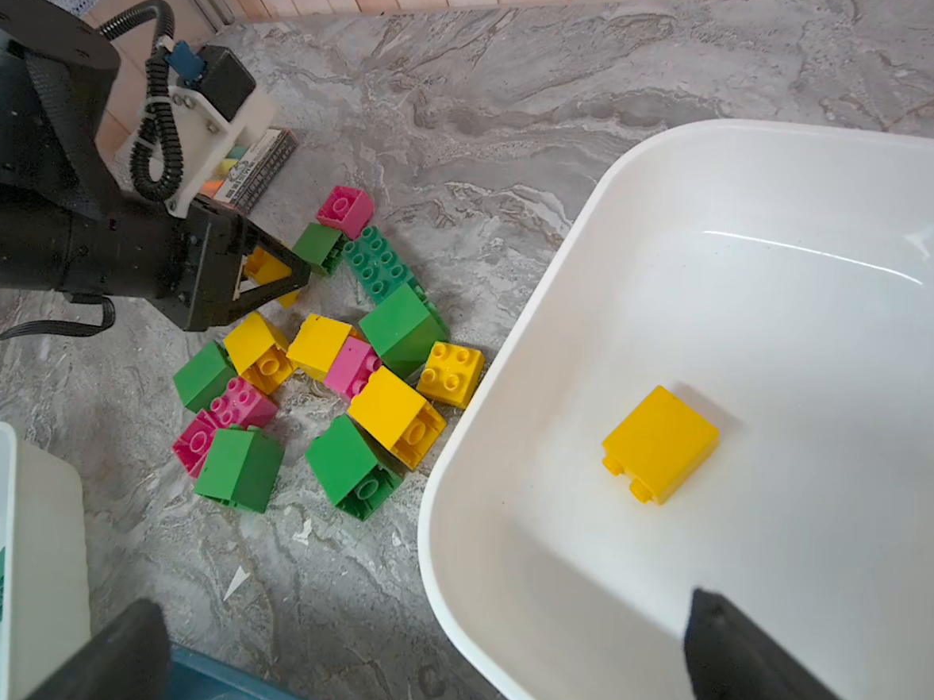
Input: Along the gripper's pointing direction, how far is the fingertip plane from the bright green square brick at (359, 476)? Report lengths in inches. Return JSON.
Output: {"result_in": 6.0}
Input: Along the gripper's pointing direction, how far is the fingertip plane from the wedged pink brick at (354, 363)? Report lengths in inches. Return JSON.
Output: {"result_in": 8.3}
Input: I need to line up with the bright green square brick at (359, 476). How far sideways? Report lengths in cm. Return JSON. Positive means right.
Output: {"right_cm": -2.9}
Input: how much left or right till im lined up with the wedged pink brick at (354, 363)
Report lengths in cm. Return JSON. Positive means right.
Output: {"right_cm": -3.6}
